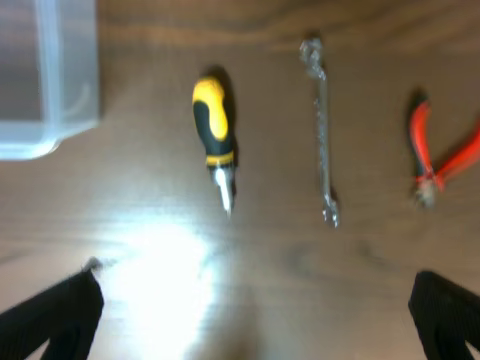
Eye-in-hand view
[request] How far do the fingertips need to slide left or right to match up with the silver wrench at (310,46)? Report lengths in metres. Leave out the unit. Positive means right.
[reply] 0.048
[request] I need to know whether the yellow-and-black screwdriver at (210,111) is less than 0.1 m from the hand's fingertips.
[reply] no
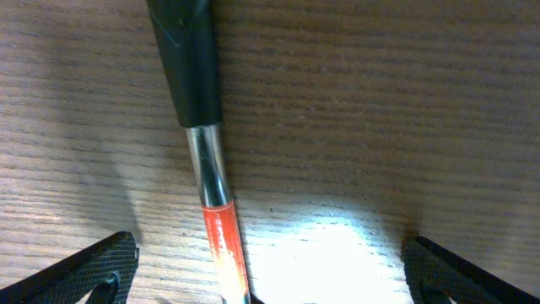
[request] How far do the fingertips need to slide left or right to match up with the dark screwdriver handle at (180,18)? Report lengths in metres. Leave out the unit. Positive means right.
[reply] -0.021
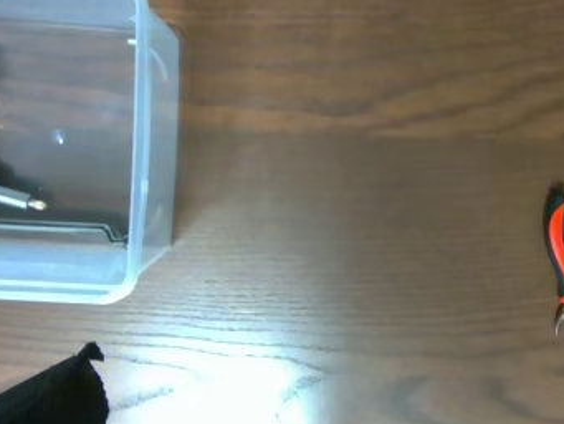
[request] How far do the fingertips need to slide left or right to match up with the box at (65,50)? Report lengths in metres. Leave out the unit. Use signs: + is right.
[reply] -0.213
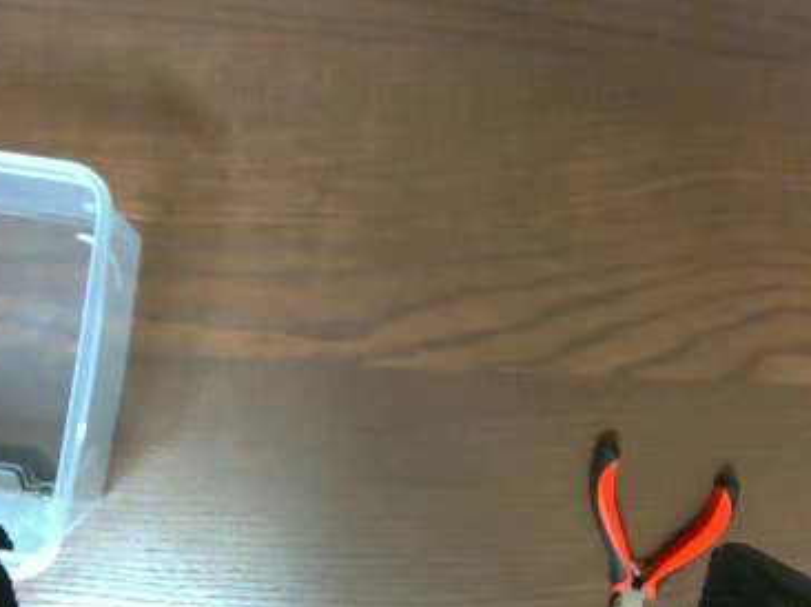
[request] How far do the fingertips need to slide left or right to match up with the pliers? Report lengths in metres. Leave out the unit. Count right as positive.
[reply] 0.162
